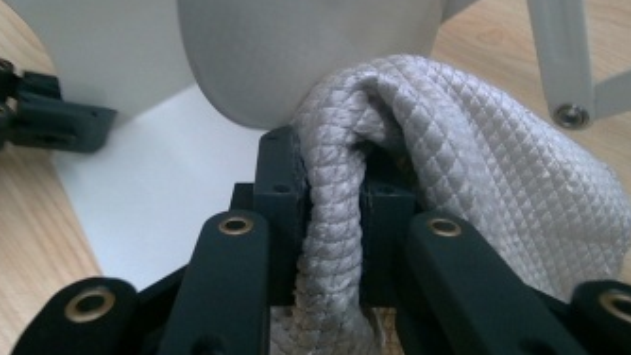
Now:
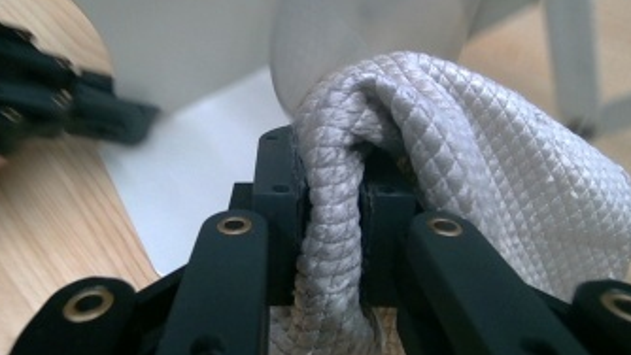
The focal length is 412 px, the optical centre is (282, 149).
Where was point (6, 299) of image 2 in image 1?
out of view
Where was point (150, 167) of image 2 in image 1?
[108, 176]
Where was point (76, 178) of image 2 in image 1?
[28, 192]
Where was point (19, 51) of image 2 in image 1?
out of view
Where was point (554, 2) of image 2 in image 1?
out of view
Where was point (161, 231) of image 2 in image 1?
[118, 246]
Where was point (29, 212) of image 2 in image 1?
out of view
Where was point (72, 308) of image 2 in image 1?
on the gripper
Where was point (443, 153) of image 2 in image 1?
moved
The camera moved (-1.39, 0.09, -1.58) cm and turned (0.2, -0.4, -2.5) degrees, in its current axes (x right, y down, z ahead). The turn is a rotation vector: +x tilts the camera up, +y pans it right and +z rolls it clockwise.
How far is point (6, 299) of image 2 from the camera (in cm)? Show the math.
Match in image 1: out of view, so can't triangulate
Depth ≈ 17.5 cm
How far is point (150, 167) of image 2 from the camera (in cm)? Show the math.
Match in image 1: (108, 176)
Lens distortion: small
With the camera's turn undone = (108, 176) rotated by (-0.2, 0.4, 2.5) degrees = (110, 170)
Shift in x = 110 - 150 = -40 px
Pixels from centre = 110 - 282 = -172 px
Depth = (focal length * move right - pixels from centre * move ahead) / shift = (412 * (-1.39) - (-172) * (-1.58)) / (-40) = (-572.68 - 271.76) / (-40) = -844.44 / (-40) = 21.1 cm
